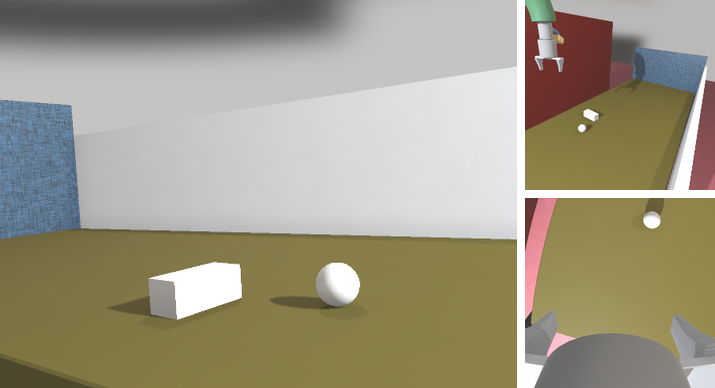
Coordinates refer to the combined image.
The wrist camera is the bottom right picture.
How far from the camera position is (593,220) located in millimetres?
386

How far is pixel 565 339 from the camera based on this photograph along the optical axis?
1307 mm

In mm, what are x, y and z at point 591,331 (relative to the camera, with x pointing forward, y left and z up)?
(505, 81, -113)

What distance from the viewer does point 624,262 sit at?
431 mm

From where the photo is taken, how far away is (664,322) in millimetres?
506

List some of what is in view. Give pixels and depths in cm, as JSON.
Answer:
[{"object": "ball", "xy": [652, 219], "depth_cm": 35.5}]

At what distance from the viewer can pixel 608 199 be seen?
368 mm

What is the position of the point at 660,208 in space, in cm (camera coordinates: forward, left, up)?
(38.2, -9.5, 19.9)

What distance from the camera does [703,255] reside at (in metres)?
0.432

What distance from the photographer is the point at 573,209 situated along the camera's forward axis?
373 millimetres

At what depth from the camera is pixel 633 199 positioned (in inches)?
14.62
